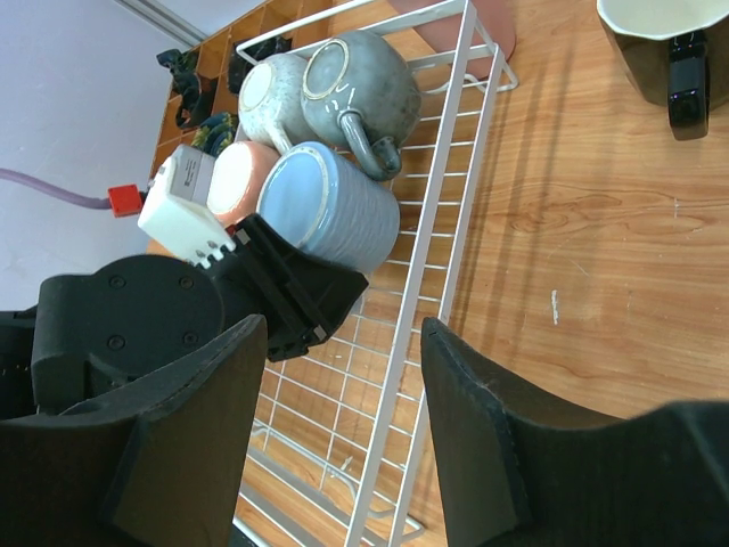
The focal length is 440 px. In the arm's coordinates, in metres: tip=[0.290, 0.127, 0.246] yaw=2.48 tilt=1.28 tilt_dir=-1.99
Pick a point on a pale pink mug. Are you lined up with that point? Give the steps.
Pale pink mug: at (242, 177)
Where the gripper would land if it went straight down: (550, 378)
Gap right in the image ≈ -0.206 m
Gap up in the image ≈ 0.179 m
Image right, in the arm's axes = (cos(yaw), sin(yaw)) = (cos(2.48), sin(2.48)) = (-0.789, 0.614)
Image up, in the arm's axes = (-sin(yaw), cos(yaw)) = (-0.614, -0.789)
Move = gap right × image right + gap up × image up = -0.206 × (-0.789, 0.614) + 0.179 × (-0.614, -0.789) = (0.053, -0.268) m
New position = tip + move = (0.290, 0.127) + (0.053, -0.268) = (0.343, -0.141) m
Length of the move = √(0.053² + (-0.268)²) = 0.273 m
Lined up (within 0.02 m)? 0.273 ≥ 0.02, so no
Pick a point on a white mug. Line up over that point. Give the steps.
White mug: at (268, 97)
Where the gripper would land if it went straight down: (550, 378)
Gap right in the image ≈ -0.181 m
Gap up in the image ≈ 0.256 m
Image right, in the arm's axes = (cos(yaw), sin(yaw)) = (cos(2.48), sin(2.48)) = (-0.789, 0.614)
Image up, in the arm's axes = (-sin(yaw), cos(yaw)) = (-0.614, -0.789)
Move = gap right × image right + gap up × image up = -0.181 × (-0.789, 0.614) + 0.256 × (-0.614, -0.789) = (-0.014, -0.313) m
New position = tip + move = (0.290, 0.127) + (-0.014, -0.313) = (0.276, -0.186) m
Length of the move = √((-0.014)² + (-0.313)²) = 0.313 m
Lined up before moving (within 0.02 m)? 0.313 ≥ 0.02, so no
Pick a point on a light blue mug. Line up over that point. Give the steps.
Light blue mug: at (330, 205)
Where the gripper would land if it went straight down: (550, 378)
Gap right in the image ≈ -0.103 m
Gap up in the image ≈ 0.120 m
Image right, in the arm's axes = (cos(yaw), sin(yaw)) = (cos(2.48), sin(2.48)) = (-0.789, 0.614)
Image up, in the arm's axes = (-sin(yaw), cos(yaw)) = (-0.614, -0.789)
Move = gap right × image right + gap up × image up = -0.103 × (-0.789, 0.614) + 0.120 × (-0.614, -0.789) = (0.008, -0.158) m
New position = tip + move = (0.290, 0.127) + (0.008, -0.158) = (0.298, -0.031) m
Length of the move = √(0.008² + (-0.158)²) = 0.158 m
Lined up before moving (within 0.02 m)? 0.158 ≥ 0.02, so no
